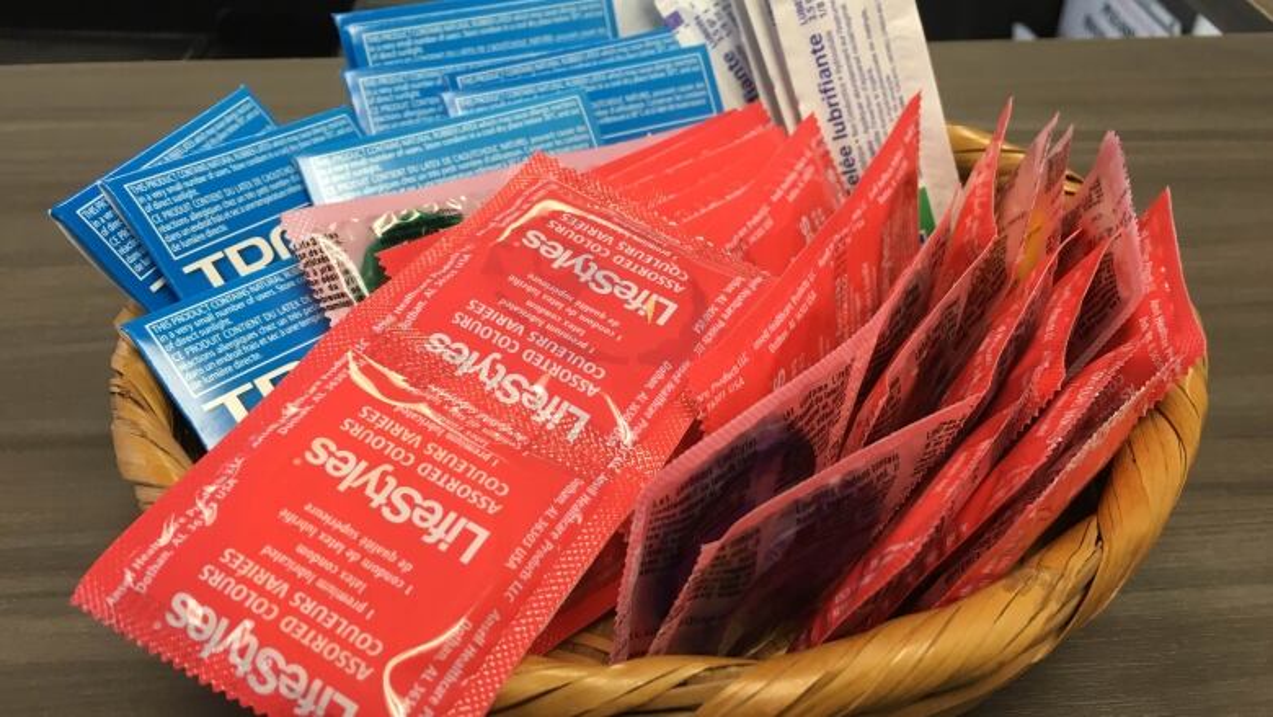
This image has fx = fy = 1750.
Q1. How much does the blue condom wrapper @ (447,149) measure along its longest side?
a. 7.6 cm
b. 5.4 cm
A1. b

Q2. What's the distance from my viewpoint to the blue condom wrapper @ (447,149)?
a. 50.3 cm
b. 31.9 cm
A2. b

